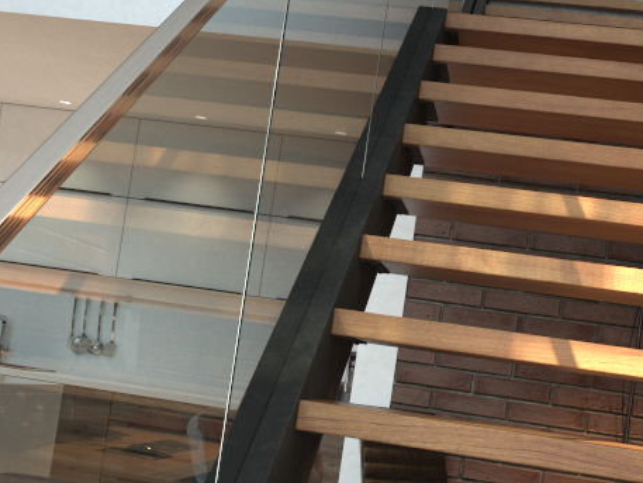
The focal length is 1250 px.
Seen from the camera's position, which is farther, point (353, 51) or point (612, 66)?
point (612, 66)

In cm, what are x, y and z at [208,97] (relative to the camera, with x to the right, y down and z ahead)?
(-13, -17, 146)

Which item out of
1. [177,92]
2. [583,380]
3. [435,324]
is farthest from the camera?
[583,380]

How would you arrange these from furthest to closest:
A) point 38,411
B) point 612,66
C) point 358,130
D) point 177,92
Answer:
point 612,66 > point 358,130 > point 177,92 > point 38,411

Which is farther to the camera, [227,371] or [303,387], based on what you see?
[303,387]

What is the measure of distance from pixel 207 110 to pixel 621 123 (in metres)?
2.13

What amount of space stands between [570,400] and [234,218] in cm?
334

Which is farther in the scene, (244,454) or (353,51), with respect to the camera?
(353,51)

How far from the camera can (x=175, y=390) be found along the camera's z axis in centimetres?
147

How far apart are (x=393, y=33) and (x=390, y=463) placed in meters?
1.95

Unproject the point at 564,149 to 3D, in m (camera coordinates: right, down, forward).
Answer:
(0.60, -0.22, 3.09)

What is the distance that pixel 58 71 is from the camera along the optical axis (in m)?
6.35

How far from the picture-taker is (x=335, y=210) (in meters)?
2.51

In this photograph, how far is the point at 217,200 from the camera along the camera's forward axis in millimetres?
1557

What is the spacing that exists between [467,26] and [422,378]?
4.98 ft

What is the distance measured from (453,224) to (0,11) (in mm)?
2127

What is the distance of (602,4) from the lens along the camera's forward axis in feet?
20.2

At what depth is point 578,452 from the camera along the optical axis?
202 cm

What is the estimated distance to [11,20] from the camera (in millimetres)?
5430

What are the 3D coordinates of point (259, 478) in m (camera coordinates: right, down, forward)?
(-0.09, 0.36, 1.89)

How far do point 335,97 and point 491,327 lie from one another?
265cm

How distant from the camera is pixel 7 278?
949 millimetres

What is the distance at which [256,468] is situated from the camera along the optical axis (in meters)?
1.91
